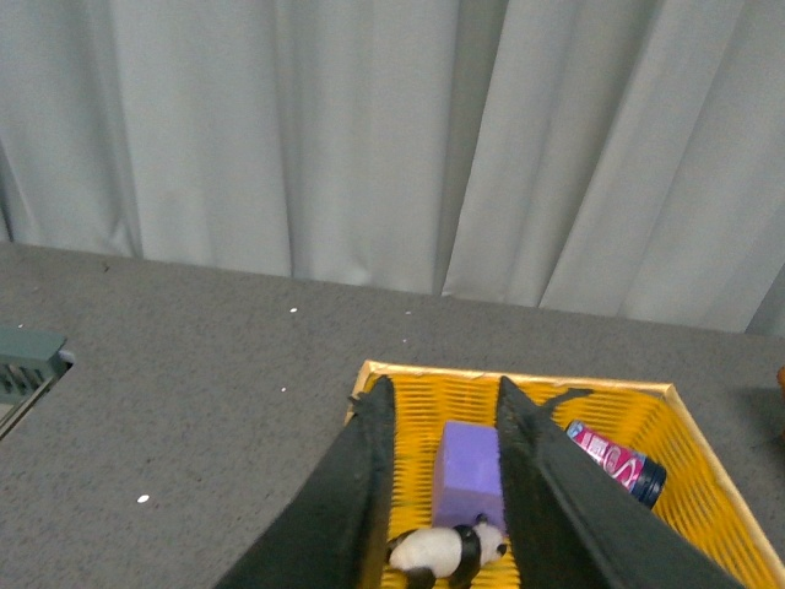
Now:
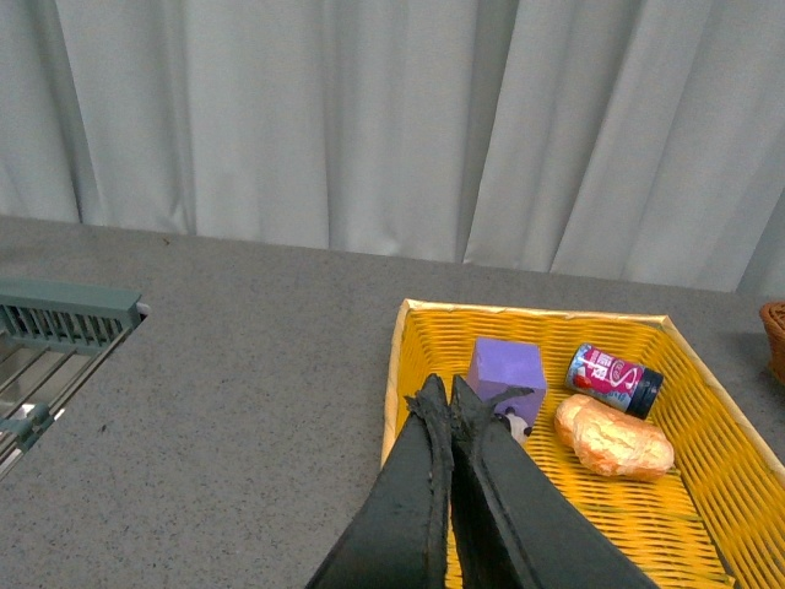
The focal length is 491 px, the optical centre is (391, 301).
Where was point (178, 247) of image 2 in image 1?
[119, 274]
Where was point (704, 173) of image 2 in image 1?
[719, 204]
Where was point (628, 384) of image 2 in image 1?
[625, 480]
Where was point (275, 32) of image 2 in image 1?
[216, 32]
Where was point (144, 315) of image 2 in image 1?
[69, 365]
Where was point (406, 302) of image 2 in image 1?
[367, 365]
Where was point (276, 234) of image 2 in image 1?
[231, 260]
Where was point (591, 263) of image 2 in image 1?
[586, 297]
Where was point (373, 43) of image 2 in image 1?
[334, 47]
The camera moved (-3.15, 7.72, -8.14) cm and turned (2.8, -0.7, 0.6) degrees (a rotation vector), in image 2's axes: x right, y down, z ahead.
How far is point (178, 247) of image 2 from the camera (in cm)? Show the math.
In image 1: (119, 274)
Lens distortion: small
Corrected for the turn = (119, 274) rotated by (-2.8, 0.7, -0.6) degrees = (127, 301)
Disparity in y = 301 - 247 = 54 px
Pixels from centre = 301 - 301 = 0 px
Depth = (focal length * move down - pixels from centre * move ahead) / disparity = (491 * 7.72 - 0 * (-8.14)) / 54 = (3790.52 - 0) / 54 = 3790.52 / 54 = 70.2 cm
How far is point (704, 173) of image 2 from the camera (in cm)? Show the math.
In image 1: (719, 204)
Lens distortion: small
Corrected for the turn = (719, 204) rotated by (-2.8, 0.7, -0.6) degrees = (724, 225)
Disparity in y = 225 - 173 = 52 px
Pixels from centre = 225 - 301 = -76 px
Depth = (focal length * move down - pixels from centre * move ahead) / disparity = (491 * 7.72 - (-76) * (-8.14)) / 52 = (3790.52 - 618.64) / 52 = 3171.88 / 52 = 61.0 cm
